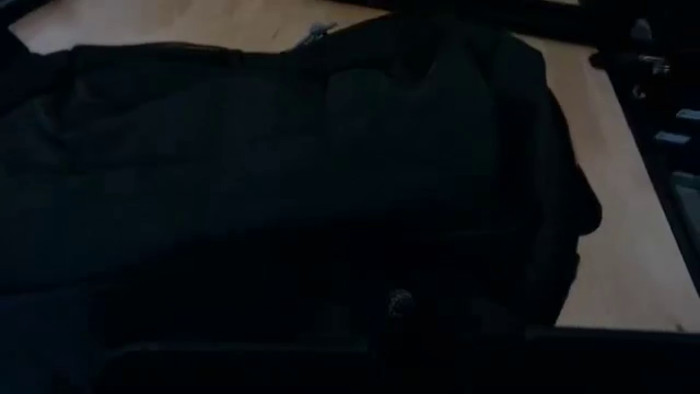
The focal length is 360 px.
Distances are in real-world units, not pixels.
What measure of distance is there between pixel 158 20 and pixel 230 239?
0.40 meters

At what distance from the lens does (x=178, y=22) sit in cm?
45.3

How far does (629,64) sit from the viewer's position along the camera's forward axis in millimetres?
473

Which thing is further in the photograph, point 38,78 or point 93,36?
point 93,36

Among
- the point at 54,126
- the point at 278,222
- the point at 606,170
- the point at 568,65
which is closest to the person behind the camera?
the point at 278,222

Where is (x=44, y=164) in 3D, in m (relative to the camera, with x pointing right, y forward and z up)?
(-0.223, 0.254, 0.026)

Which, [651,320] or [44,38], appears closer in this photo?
[651,320]

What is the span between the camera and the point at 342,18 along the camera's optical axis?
19.51 inches

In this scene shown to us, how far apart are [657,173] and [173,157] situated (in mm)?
445

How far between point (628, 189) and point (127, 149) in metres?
0.44

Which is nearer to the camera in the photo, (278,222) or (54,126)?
(278,222)

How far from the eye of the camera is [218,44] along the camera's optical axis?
1.427 ft

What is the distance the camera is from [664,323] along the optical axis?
259mm

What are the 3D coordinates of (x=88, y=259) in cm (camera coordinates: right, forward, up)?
(-15.6, 20.6, -3.5)

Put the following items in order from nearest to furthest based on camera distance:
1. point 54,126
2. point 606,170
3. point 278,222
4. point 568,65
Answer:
point 278,222
point 54,126
point 606,170
point 568,65

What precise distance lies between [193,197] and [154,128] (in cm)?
8.1

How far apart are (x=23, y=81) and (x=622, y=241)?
21.57 inches

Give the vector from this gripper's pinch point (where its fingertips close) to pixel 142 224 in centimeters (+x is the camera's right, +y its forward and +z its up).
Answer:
(-13.8, 10.5, 0.4)

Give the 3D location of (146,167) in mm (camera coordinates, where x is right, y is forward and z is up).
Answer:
(-143, 243, 22)

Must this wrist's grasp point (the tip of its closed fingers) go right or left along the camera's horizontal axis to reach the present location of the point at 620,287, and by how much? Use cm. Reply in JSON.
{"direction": "right", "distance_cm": 19.9}

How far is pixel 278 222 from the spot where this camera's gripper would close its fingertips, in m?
0.12

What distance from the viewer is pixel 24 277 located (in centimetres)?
20.4

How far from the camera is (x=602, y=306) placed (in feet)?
0.86

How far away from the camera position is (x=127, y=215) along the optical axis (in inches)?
8.63

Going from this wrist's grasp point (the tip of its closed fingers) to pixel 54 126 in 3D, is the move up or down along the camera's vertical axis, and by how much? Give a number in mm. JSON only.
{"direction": "up", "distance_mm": 78}

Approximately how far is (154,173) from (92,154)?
0.06 m

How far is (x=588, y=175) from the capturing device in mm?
343
